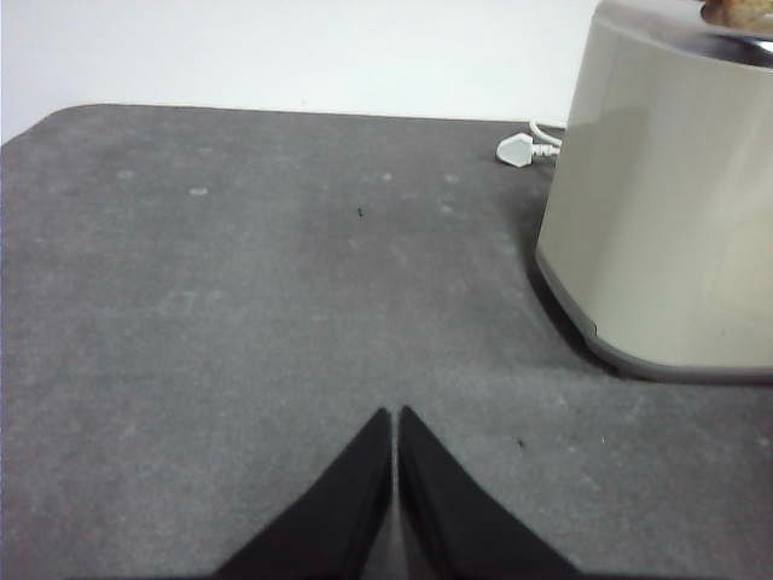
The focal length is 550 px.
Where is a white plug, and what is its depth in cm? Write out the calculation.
Position in the image: (519, 150)
Endpoints: (522, 133), (531, 161)
Span in the image = sqrt((531 - 522)**2 + (161 - 133)**2) = 29 px
Physical span ~ 3.0 cm
Distance from the camera = focal length * physical span / span in the image = 550 * 3.0 / 29 = 56.9 cm
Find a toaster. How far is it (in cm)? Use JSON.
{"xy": [656, 241], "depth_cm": 26.7}
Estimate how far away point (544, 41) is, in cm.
68.3
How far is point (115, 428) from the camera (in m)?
0.27
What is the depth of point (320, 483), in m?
0.09
